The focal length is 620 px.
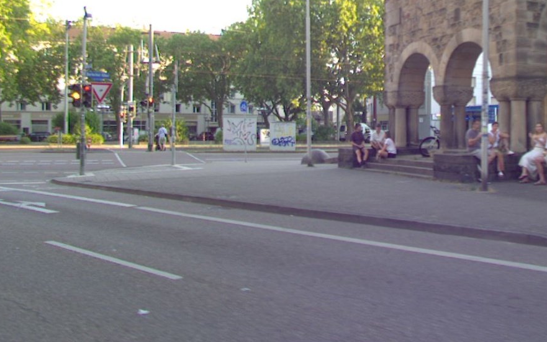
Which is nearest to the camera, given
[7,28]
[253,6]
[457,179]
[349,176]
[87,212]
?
[87,212]

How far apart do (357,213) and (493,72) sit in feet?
22.8

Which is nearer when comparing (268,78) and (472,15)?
(472,15)

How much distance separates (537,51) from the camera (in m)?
14.6

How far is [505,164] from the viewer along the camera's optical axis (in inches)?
561

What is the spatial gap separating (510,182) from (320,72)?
5218 centimetres

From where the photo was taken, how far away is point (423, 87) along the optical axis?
20400 millimetres

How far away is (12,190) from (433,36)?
40.8ft

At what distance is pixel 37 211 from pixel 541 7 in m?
12.1

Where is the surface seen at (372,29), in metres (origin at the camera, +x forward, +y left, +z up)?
(64.62, -10.73, 14.68)

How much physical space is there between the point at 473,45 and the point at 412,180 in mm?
4191

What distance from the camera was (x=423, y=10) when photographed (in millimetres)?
18436

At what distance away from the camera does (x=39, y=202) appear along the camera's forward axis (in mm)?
13916

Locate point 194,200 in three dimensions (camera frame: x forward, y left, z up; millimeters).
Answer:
(13744, 1671, -587)

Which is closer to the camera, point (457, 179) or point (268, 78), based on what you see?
point (457, 179)

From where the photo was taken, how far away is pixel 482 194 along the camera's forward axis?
12415 millimetres

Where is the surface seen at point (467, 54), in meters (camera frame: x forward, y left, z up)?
(17.14, -5.58, 3.23)

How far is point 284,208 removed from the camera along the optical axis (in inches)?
461

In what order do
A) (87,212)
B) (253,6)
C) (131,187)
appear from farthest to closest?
1. (253,6)
2. (131,187)
3. (87,212)

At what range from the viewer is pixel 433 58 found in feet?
59.0

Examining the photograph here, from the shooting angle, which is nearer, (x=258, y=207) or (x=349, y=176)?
(x=258, y=207)

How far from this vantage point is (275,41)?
7231 cm

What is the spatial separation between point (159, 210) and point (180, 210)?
44cm
